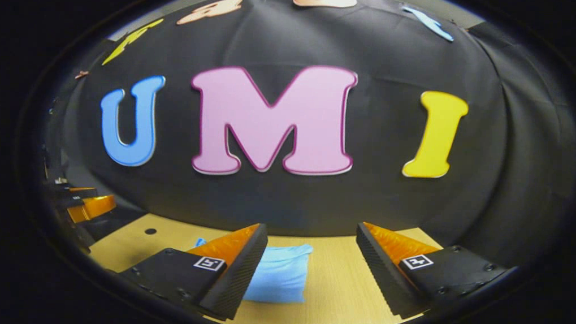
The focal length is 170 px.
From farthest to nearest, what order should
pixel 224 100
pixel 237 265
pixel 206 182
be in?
1. pixel 206 182
2. pixel 224 100
3. pixel 237 265

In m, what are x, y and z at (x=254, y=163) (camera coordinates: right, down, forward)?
(-0.075, 0.003, 0.379)

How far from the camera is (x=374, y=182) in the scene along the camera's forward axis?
0.389 meters

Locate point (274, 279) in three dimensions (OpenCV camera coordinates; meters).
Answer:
(-0.047, 0.340, 0.335)

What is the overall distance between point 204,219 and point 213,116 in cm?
39.4

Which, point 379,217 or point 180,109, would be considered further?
point 379,217

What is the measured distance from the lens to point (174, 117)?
340mm

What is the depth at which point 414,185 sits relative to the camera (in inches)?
15.13

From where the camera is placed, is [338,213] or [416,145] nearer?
[416,145]

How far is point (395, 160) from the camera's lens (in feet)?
1.164

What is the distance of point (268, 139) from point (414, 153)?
35.7 cm

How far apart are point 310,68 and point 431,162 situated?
1.366 ft

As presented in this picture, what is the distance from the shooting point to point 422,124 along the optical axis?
30.7 cm

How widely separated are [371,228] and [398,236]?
0.090ft

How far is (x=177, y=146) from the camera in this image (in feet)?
1.236

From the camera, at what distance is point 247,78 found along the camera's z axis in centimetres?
29.7

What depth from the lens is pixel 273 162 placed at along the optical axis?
378 millimetres

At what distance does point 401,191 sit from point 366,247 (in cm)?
39.0

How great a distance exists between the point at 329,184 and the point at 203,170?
318 millimetres

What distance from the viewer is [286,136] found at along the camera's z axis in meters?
0.348

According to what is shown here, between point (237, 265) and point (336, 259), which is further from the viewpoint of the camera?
point (336, 259)

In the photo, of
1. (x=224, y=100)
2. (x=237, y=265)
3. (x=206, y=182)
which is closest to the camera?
(x=237, y=265)

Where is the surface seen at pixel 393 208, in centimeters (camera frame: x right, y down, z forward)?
(31.8, 16.4, 42.9)
